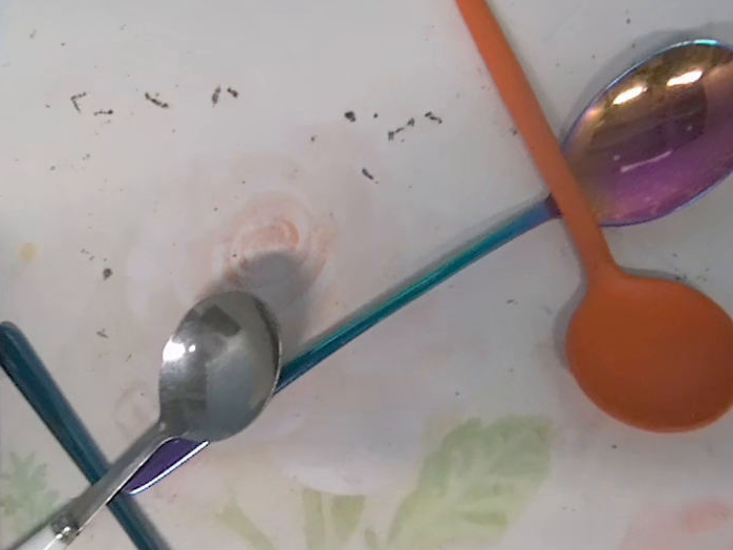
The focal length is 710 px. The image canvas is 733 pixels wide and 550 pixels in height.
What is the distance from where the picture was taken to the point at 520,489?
8.21 inches

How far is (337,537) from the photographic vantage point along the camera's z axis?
208mm

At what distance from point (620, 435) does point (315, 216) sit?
11.0 centimetres

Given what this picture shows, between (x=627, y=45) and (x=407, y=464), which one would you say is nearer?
(x=407, y=464)

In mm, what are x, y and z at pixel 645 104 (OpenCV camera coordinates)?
(75, -43, 220)

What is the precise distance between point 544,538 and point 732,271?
0.09 m

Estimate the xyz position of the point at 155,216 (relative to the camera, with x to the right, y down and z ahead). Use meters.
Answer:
(-0.075, -0.018, 0.242)

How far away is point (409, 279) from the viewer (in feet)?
0.75

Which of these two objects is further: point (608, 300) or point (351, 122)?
point (351, 122)

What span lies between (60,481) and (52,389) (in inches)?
1.16

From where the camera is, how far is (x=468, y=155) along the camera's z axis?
0.24m

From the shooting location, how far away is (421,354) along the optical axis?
22.2 cm

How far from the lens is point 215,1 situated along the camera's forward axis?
10.32 inches

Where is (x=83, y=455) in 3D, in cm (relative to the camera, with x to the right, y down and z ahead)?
(-9.5, 5.6, 22.0)

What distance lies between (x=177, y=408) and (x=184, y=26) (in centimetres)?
13.3

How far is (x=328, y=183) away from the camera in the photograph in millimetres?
239

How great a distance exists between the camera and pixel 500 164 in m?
0.24

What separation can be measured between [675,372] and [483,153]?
0.269ft

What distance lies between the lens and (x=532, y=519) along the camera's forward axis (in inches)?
8.12

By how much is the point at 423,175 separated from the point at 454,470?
8.7 centimetres
